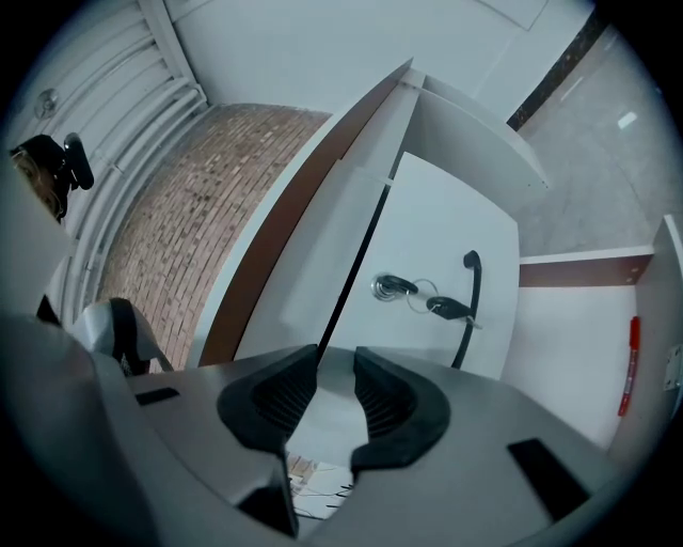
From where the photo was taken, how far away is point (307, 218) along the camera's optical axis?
186 mm

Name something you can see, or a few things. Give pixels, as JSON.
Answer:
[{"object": "open drawer", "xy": [576, 272]}]

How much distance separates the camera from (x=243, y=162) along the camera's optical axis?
82.6cm

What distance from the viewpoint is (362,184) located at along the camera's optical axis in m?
0.20

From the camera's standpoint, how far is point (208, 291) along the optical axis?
26.02 inches

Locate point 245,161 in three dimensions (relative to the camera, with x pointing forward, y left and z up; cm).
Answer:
(82.9, 59.1, 67.8)

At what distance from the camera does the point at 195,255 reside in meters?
0.69

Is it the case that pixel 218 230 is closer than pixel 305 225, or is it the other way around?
pixel 305 225

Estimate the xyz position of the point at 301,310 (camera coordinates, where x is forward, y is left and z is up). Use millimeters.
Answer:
(164, 40, -44)

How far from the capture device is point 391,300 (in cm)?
11.9

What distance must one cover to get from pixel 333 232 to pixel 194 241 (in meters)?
0.94

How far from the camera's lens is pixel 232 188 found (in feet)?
2.57

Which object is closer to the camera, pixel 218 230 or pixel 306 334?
pixel 306 334

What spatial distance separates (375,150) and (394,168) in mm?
47

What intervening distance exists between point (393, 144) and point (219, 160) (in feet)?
3.91

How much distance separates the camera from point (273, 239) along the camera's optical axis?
148 mm

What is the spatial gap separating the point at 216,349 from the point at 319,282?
0.12 meters

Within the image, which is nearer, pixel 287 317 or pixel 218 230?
pixel 287 317
